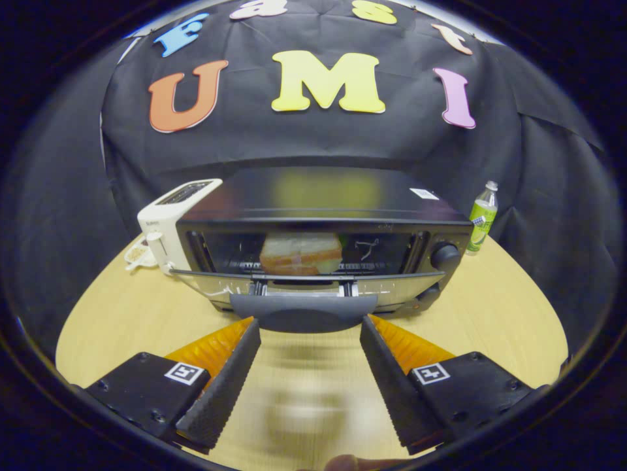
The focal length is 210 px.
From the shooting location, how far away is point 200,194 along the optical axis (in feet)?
1.10

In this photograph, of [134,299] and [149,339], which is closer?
[149,339]

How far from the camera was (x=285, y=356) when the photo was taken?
22.6 cm

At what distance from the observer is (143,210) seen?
29.4 cm

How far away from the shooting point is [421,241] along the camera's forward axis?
199 millimetres

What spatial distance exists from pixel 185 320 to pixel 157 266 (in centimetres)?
20.2

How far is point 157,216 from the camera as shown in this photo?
0.28 metres

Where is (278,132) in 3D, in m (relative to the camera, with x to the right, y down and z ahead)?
(-0.097, -0.333, 0.533)

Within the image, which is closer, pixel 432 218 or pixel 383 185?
pixel 432 218

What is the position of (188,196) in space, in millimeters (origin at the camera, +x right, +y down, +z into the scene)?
(-226, -83, 336)

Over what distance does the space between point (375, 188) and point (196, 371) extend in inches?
10.62

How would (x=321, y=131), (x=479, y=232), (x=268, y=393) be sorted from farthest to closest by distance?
(x=321, y=131) → (x=479, y=232) → (x=268, y=393)

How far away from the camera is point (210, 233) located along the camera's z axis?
7.54 inches

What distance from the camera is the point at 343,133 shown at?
0.55m

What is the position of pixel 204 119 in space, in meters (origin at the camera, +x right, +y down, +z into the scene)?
(-0.323, -0.403, 0.490)

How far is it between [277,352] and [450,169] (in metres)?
0.79

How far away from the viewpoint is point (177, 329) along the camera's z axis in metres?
0.24

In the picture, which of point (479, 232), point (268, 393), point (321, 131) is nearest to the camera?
point (268, 393)

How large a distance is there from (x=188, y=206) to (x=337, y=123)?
1.565ft

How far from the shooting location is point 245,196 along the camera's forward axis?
233 millimetres

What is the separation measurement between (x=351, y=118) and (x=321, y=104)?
9.9 centimetres

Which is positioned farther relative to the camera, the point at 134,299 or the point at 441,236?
the point at 134,299

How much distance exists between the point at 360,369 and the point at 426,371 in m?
0.19
